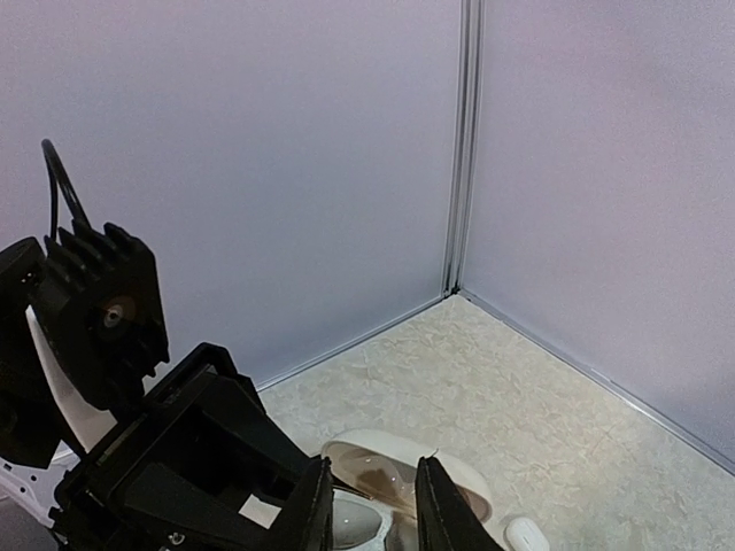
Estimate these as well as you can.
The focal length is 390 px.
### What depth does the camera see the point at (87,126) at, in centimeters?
The camera is 34.4 centimeters from the point at (87,126).

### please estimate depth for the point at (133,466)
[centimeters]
About 10.7 centimeters from the camera.

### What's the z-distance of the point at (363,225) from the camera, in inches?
26.1 inches.

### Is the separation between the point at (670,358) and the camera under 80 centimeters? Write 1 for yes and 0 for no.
1

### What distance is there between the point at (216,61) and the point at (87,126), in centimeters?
The distance is about 17.3 centimeters.

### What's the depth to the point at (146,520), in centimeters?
It's about 9.6 centimeters away.

